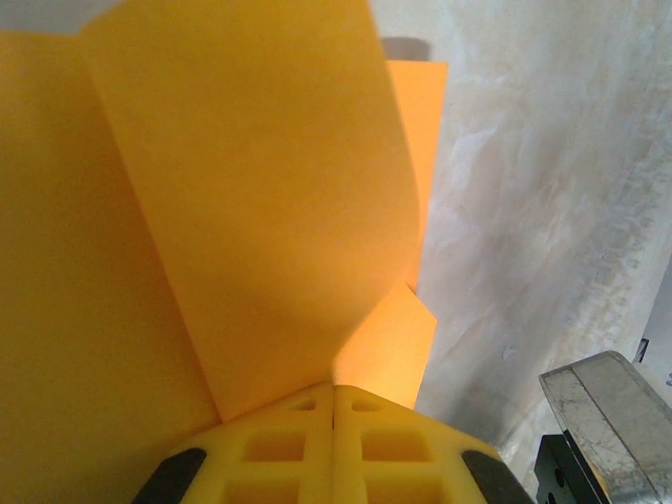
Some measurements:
the paper at pixel column 242, row 210 camera depth (centimeters) = 6
the surface at column 539, row 425 camera depth (centimeters) = 25
the surface at column 632, row 133 camera depth (centimeters) = 21
the surface at column 511, row 348 camera depth (centimeters) = 17
the surface at column 113, row 58 camera depth (centimeters) = 5
the surface at column 597, row 212 camera depth (centimeters) = 21
the surface at column 271, row 234 camera depth (centimeters) = 7
Euclidean the surface at column 665, row 318–the paper at pixel column 242, row 210 (centimeters) = 68
